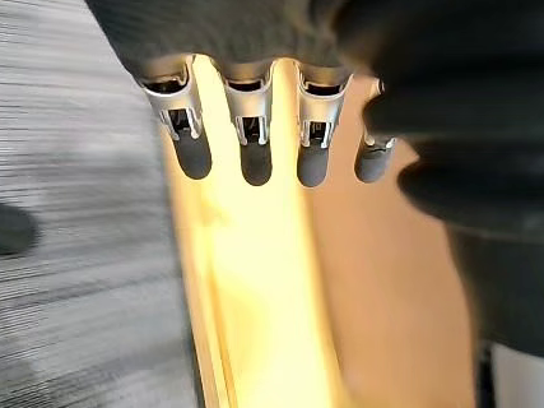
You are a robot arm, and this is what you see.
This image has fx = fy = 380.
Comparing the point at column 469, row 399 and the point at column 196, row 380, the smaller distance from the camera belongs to the point at column 469, row 399.
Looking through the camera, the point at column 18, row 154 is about 53 cm away.
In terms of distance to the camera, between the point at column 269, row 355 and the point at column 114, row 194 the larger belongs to the point at column 114, row 194.
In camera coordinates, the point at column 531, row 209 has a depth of 5 cm.
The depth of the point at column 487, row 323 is 6 cm.
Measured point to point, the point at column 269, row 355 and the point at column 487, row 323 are 42 cm apart.
